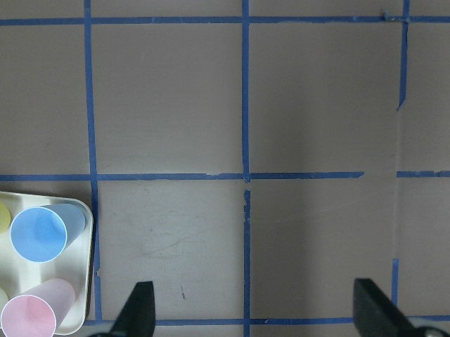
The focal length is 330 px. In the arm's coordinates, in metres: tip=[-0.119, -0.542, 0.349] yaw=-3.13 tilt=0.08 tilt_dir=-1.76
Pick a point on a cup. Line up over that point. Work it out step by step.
Cup: pixel (44, 231)
Where the gripper would land: (233, 198)
Gap right in the picture ~ -0.283 m
Gap up in the picture ~ -0.039 m
Picture right, in the arm's axes = (cos(yaw), sin(yaw)) = (cos(-3.13), sin(-3.13)) = (-1.000, -0.012)
Picture up, in the arm's axes = (-sin(yaw), cos(yaw)) = (0.012, -1.000)
Move = gap right * picture right + gap up * picture up = -0.283 * (-1.000, -0.012) + (-0.039) * (0.012, -1.000) = (0.283, 0.042) m
New position = tip + move = (-0.119, -0.542) + (0.283, 0.042) = (0.164, -0.500) m
Distance to move = sqrt(0.283**2 + 0.042**2) = 0.286 m
Lined up before moving (within 0.02 m)? 0.286 >= 0.02, so no
